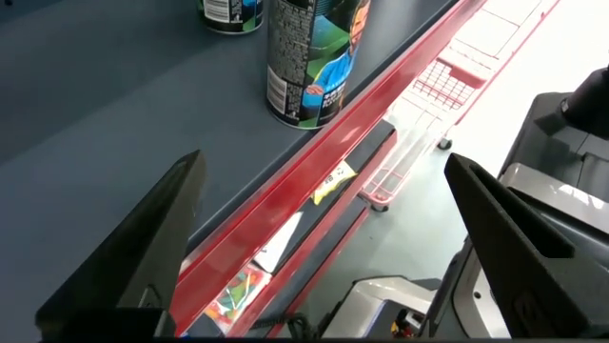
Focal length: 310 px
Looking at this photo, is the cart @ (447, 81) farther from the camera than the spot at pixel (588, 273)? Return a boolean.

true

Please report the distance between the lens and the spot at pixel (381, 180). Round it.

roughly 122 centimeters

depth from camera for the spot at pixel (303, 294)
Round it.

roughly 100 centimeters

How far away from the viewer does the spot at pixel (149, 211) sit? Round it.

roughly 9 centimeters

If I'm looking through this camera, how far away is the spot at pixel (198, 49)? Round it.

roughly 30 centimeters

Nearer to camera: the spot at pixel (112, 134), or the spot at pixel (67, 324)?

the spot at pixel (67, 324)

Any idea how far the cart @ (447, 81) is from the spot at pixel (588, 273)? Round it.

roughly 74 centimeters

